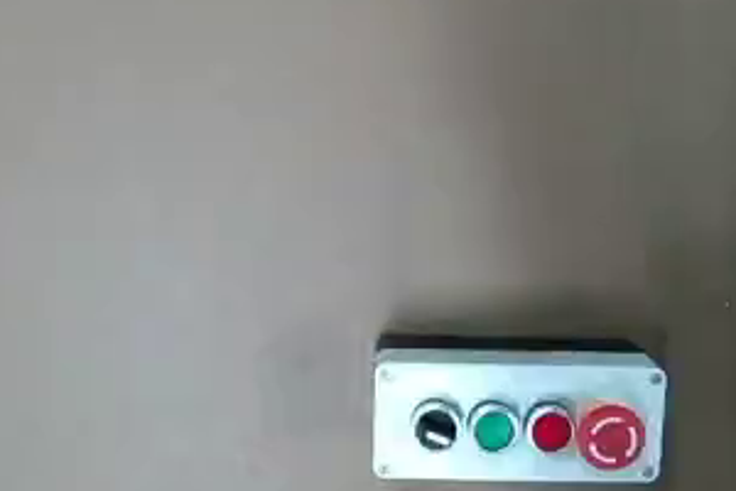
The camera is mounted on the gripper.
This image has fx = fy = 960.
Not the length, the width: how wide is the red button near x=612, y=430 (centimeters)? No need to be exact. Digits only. 4
